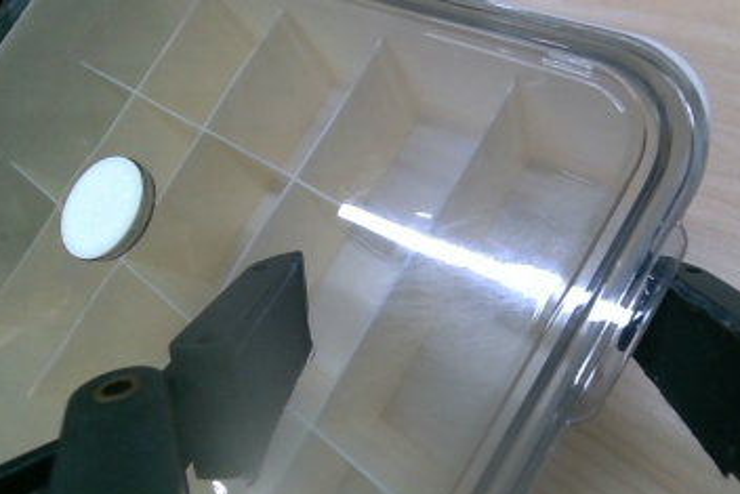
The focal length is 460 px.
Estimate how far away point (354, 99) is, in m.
0.173
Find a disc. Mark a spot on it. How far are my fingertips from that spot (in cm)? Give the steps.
Where the fingertips would meet: pixel (464, 277), depth ≈ 11.2 cm
Disc: pixel (106, 209), depth ≈ 14.3 cm
Forward = object depth - fingertip depth = 14.3 - 11.2 = 3.1 cm
Right of the fingertips ≈ -11.0 cm
Down from the fingertips ≈ -2.0 cm
Straight-line distance = √(forward² + right² + down²) = √(3.1² + (-11.0)² + (-2.0)²) = 11.6 cm
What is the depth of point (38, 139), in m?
0.232
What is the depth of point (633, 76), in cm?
11.0
